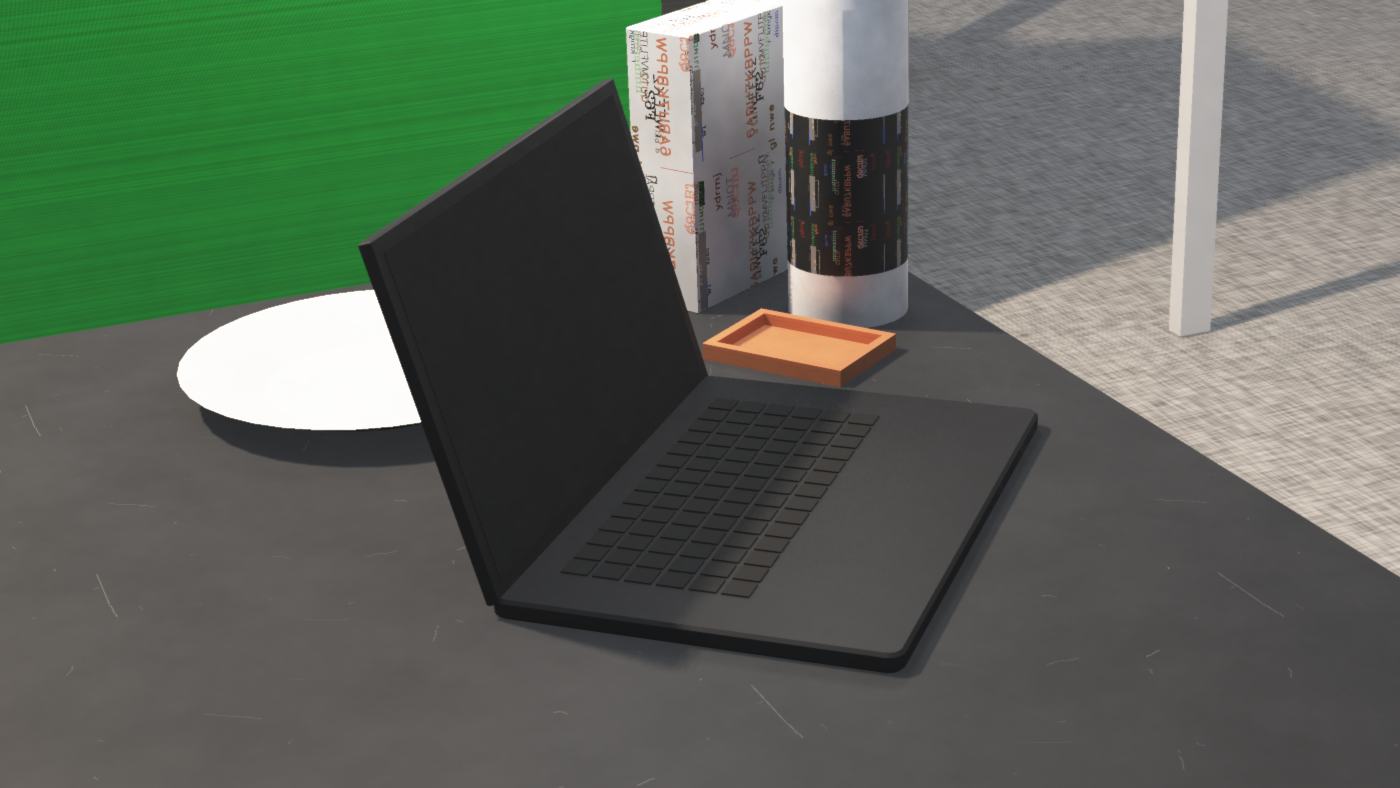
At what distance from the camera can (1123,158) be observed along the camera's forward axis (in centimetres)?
427.6

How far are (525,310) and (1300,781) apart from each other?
516 millimetres

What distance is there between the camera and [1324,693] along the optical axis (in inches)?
46.15

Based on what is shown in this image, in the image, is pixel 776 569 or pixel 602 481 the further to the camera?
pixel 602 481

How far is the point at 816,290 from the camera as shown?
1.67 meters

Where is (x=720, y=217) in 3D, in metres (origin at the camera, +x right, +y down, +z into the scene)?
(0.015, -0.130, 1.709)

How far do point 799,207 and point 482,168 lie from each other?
37.8cm

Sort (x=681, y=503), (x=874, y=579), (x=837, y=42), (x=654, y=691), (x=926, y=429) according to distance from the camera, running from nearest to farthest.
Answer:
(x=654, y=691), (x=874, y=579), (x=681, y=503), (x=926, y=429), (x=837, y=42)

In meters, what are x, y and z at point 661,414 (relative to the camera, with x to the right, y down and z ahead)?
(-0.025, 0.013, 1.493)

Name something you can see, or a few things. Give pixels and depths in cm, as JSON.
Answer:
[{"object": "box", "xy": [714, 141], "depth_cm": 168.4}]

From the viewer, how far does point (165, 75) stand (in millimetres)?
2033

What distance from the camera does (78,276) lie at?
2063 millimetres

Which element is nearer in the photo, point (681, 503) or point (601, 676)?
point (601, 676)

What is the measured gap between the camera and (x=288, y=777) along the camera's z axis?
1130 millimetres

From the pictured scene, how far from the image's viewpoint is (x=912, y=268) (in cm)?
374.9

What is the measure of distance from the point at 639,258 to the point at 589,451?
164mm

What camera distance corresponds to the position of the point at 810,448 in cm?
144.5

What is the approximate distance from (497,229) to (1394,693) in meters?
0.55
